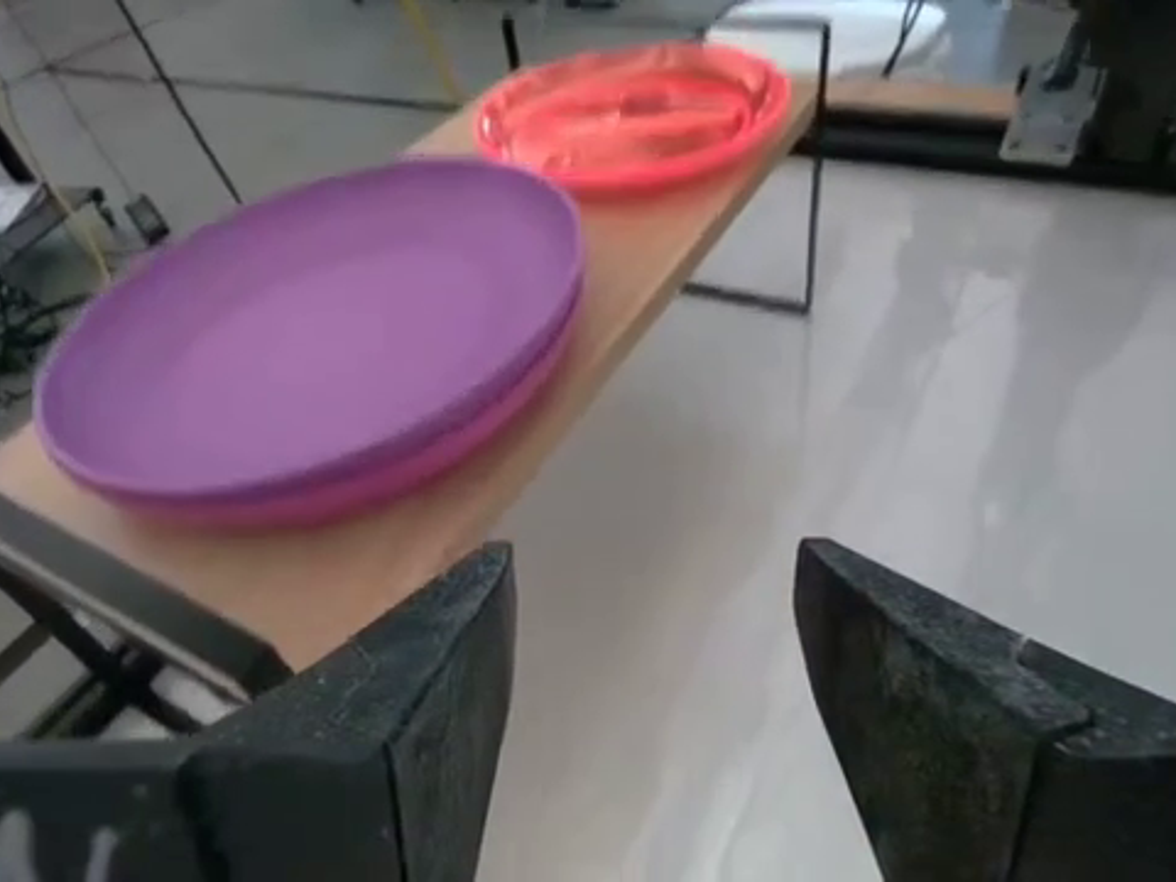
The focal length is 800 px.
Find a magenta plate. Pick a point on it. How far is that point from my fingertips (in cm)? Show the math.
Where the fingertips would meet: at (660, 586), depth ≈ 11.0 cm
Magenta plate: at (339, 322), depth ≈ 31.3 cm
Ahead = object depth − fingertip depth = 31.3 − 11.0 = 20.3 cm
Right of the fingertips ≈ -10.8 cm
Down from the fingertips ≈ -6.9 cm
Distance = √(ahead² + right² + down²) = √(20.3² + (-10.8)² + (-6.9)²) = 24.0 cm
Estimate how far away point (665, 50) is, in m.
0.443
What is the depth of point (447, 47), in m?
3.507
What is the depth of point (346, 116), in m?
3.138
